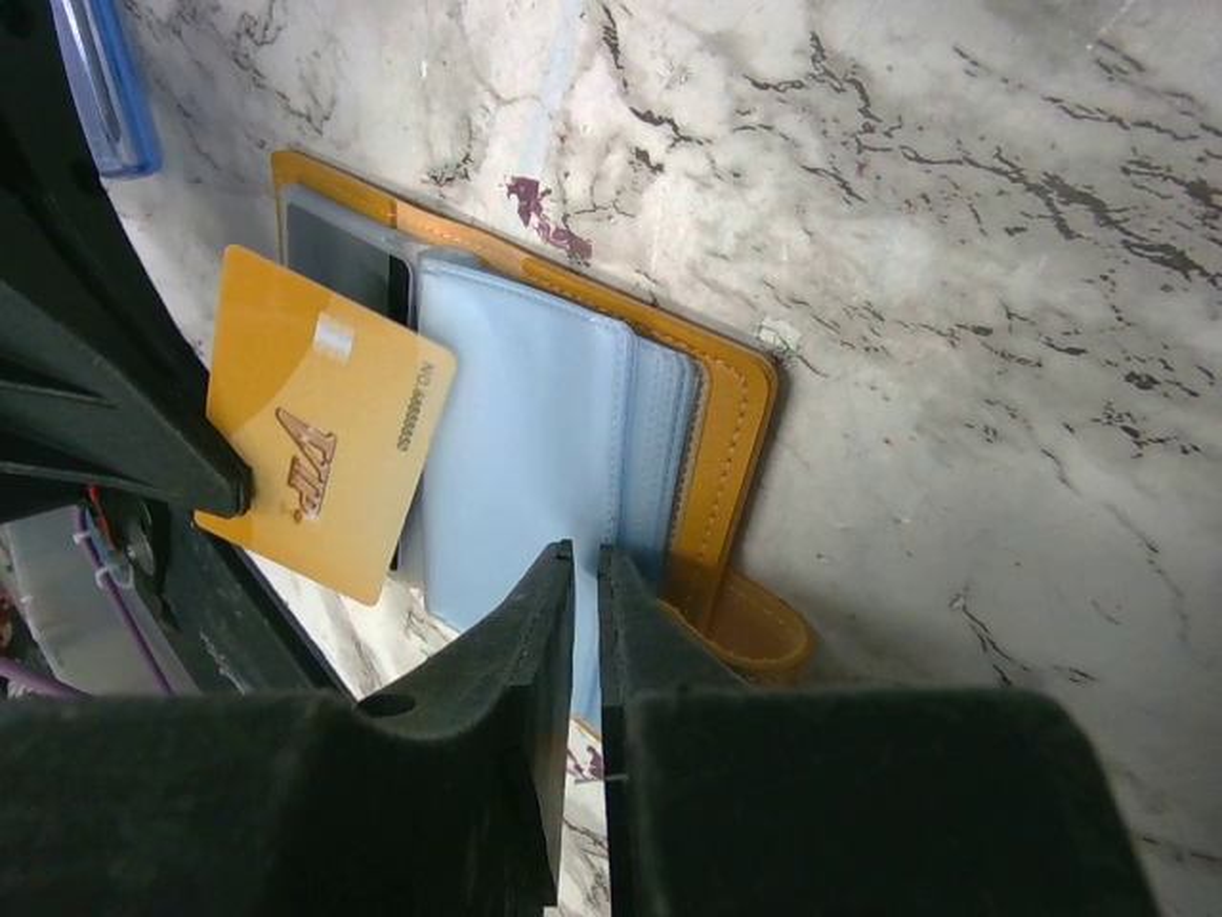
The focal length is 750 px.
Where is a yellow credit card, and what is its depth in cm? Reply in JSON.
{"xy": [325, 390], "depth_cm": 17.0}
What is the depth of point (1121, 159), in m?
0.085
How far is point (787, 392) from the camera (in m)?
0.123
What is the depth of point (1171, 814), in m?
0.101
